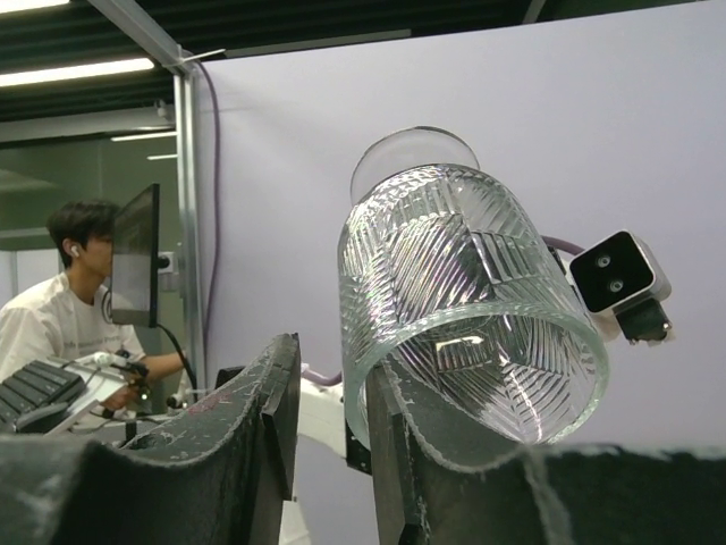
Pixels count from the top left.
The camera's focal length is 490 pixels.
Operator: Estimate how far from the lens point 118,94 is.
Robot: 3451 millimeters
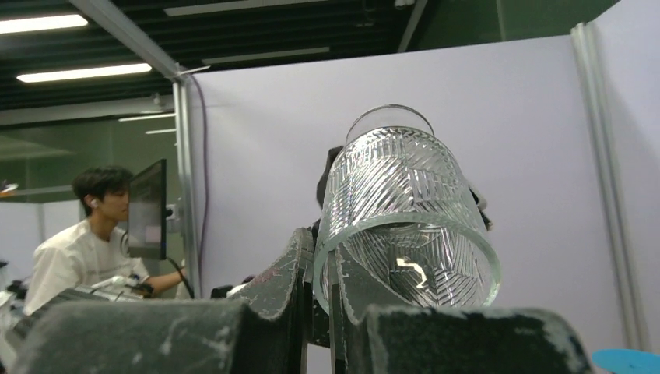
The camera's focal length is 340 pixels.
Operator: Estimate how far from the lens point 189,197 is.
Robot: 815 millimeters
